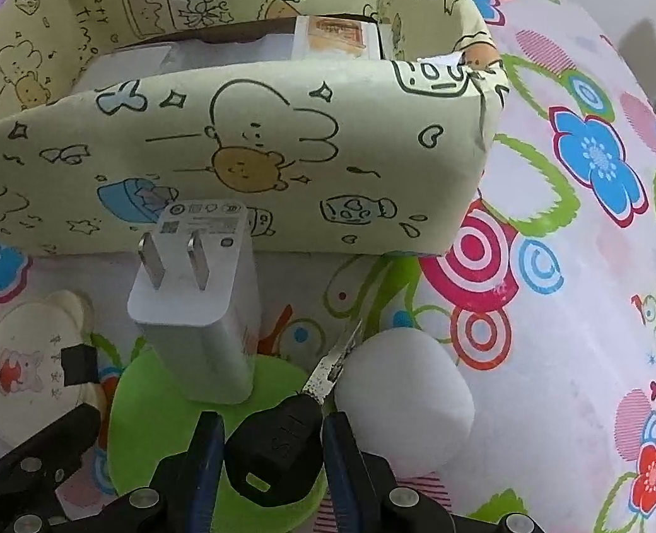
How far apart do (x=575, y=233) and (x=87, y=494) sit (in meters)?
0.269

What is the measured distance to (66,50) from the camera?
0.158 meters

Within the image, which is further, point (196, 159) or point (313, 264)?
point (313, 264)

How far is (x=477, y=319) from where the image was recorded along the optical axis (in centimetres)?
15.7

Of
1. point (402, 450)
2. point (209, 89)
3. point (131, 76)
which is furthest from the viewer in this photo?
point (131, 76)

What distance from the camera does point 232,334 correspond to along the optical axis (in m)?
0.099

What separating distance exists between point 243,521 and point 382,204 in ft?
0.399

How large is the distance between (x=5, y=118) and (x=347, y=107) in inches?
3.44

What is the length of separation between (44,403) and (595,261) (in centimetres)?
28.0

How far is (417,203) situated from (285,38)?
155mm

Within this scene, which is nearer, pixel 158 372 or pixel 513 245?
pixel 158 372

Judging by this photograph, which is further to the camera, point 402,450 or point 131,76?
point 131,76

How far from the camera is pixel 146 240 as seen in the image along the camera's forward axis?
0.093 m

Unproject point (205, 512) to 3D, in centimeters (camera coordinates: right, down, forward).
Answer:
(-2.7, 5.5, 7.1)

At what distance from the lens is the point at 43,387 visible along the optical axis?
0.444 feet

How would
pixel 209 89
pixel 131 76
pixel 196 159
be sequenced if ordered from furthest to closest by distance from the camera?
pixel 131 76 → pixel 196 159 → pixel 209 89

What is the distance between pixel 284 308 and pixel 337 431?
66 millimetres

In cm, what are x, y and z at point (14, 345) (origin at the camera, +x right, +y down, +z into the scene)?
(-15.5, 3.4, 14.4)

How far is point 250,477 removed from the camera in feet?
0.356

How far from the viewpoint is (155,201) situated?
0.113 meters

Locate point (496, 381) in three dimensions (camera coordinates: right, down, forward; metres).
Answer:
(0.073, 0.046, 0.149)

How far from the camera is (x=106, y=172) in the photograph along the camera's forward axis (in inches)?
3.75

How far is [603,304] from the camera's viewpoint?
0.534ft
